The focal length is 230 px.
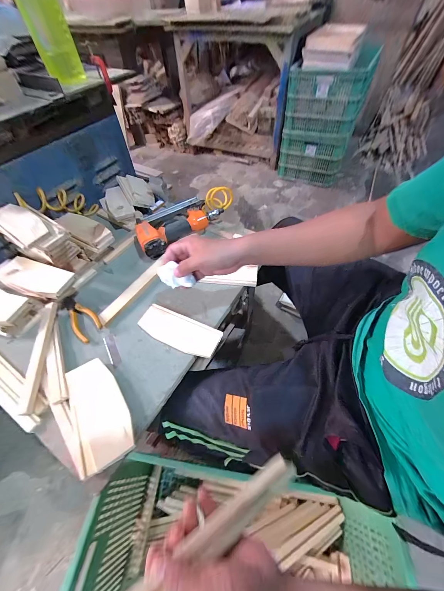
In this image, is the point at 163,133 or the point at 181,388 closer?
the point at 181,388

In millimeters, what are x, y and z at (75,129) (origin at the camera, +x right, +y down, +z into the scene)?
(-462, -524, 722)

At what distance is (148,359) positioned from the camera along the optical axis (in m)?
0.470

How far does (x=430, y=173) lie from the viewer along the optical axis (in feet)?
0.937

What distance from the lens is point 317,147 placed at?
1.462 meters

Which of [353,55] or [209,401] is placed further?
[353,55]

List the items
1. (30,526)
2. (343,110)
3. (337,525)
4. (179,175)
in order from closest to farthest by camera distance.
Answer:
1. (337,525)
2. (30,526)
3. (343,110)
4. (179,175)

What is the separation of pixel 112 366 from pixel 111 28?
229.0 cm

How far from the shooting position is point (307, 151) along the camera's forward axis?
1.501m

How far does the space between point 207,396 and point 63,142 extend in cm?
86.4

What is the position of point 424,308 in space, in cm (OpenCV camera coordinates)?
(21.9, 1.4, 24.9)

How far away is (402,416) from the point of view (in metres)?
0.285

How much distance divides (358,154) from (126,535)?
8.053 feet

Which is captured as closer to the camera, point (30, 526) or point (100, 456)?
point (100, 456)

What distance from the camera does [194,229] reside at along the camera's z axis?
66.0 cm

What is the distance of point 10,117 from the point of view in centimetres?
57.4

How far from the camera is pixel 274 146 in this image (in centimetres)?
154.6

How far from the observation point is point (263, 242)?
397mm

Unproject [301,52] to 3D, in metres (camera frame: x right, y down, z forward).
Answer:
(0.433, -1.327, 1.247)

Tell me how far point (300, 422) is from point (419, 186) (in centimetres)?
36.5

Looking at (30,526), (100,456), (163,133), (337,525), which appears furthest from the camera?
(163,133)

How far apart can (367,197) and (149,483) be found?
1.921 meters

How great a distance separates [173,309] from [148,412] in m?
0.214
